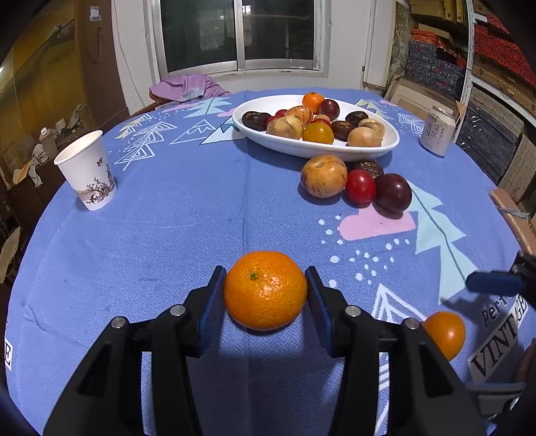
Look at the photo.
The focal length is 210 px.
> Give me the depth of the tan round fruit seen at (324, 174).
17.0 centimetres or so.
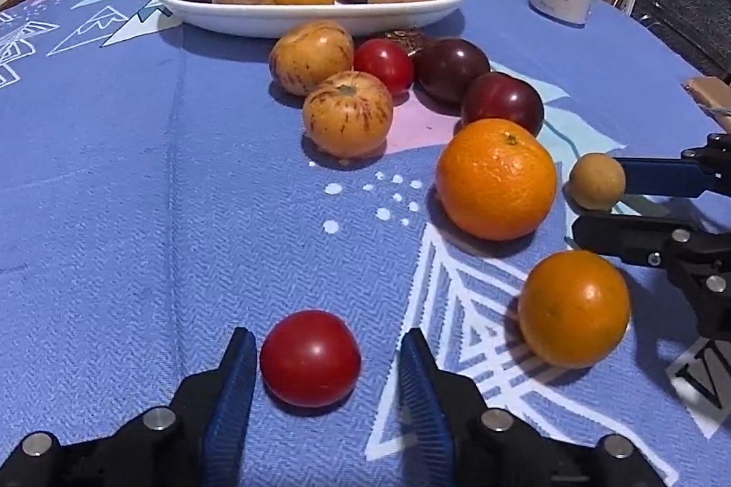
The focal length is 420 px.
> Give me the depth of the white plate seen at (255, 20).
22.0 centimetres or so.
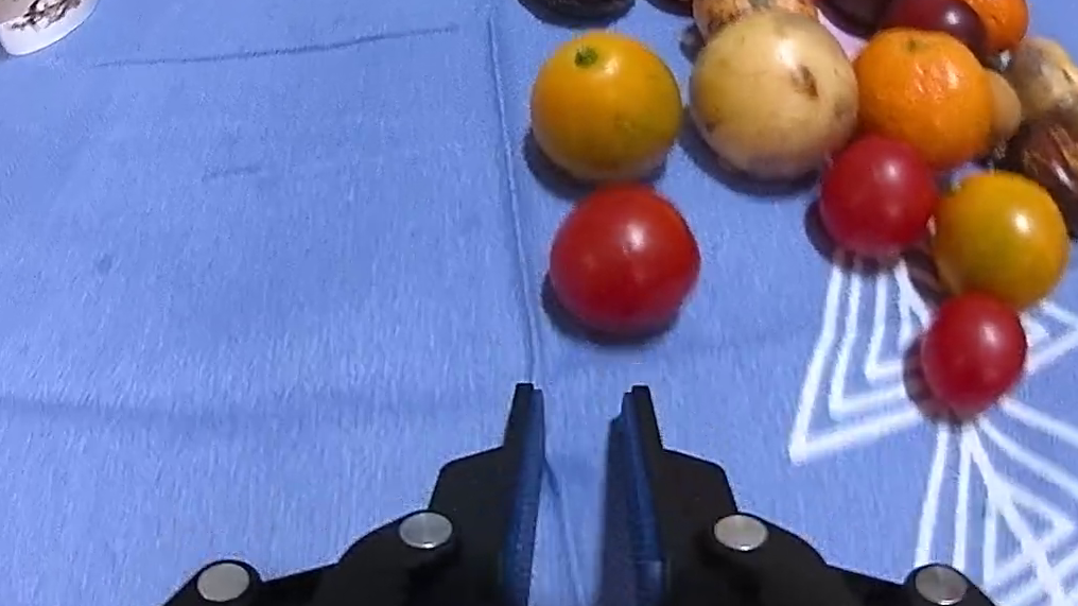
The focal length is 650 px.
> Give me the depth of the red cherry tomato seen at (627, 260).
12.7 centimetres or so.
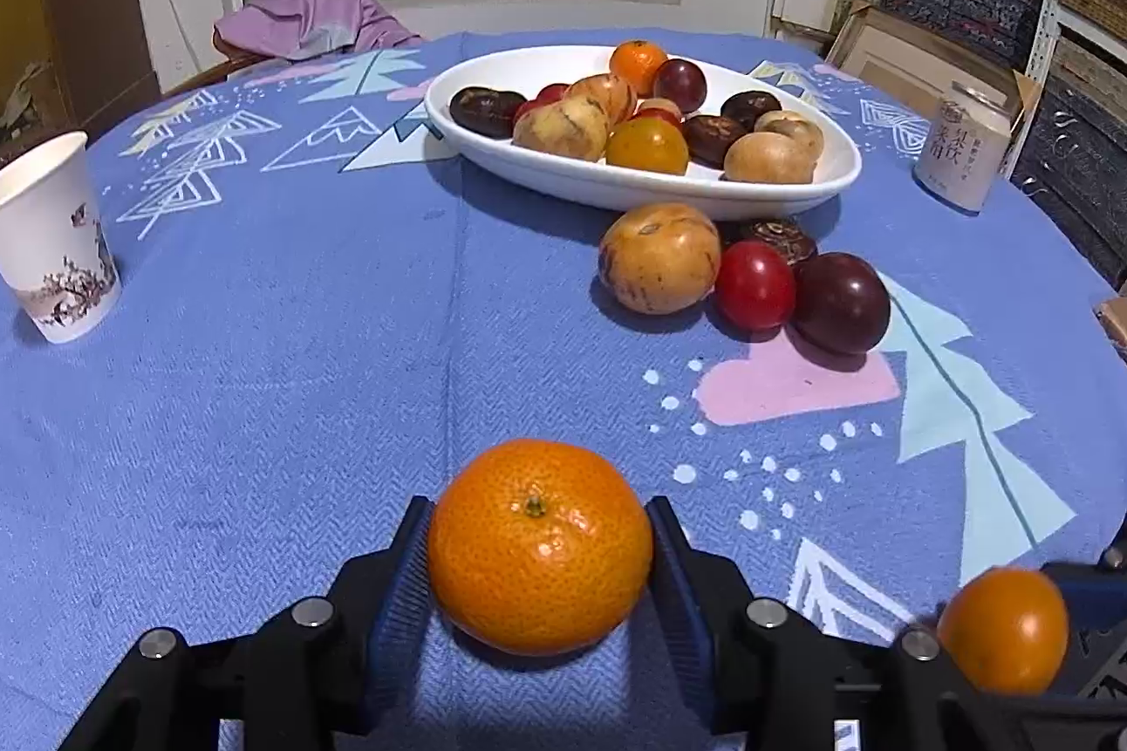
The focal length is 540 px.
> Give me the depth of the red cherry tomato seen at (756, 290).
17.8 centimetres or so.
